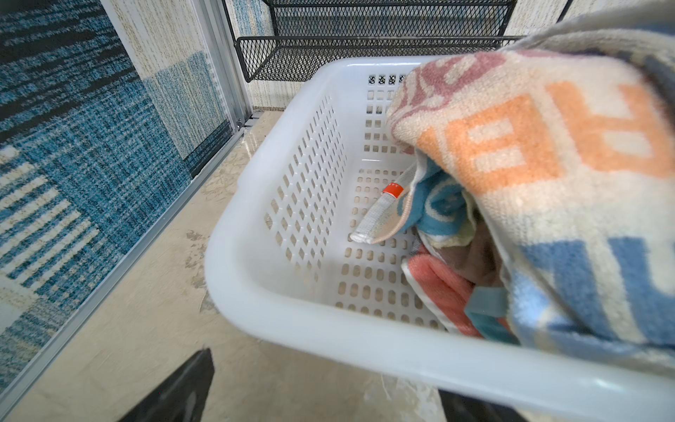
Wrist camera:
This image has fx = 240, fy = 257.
Could you estimate how far the striped lettered towel at (547, 164) is from the camera?
(A) 4 cm (B) 8 cm

(B)

How do the point at (254, 360) and the point at (275, 187) compare, which is closer to the camera?
(A) the point at (254, 360) (B) the point at (275, 187)

(B)

Order the point at (53, 145) and the point at (287, 18) by distance to the camera: which is closest?
(A) the point at (53, 145) (B) the point at (287, 18)

(A)

I'd like the distance from the camera to the point at (175, 194).
(A) 36 cm (B) 17 cm (C) 25 cm (D) 53 cm

(A)

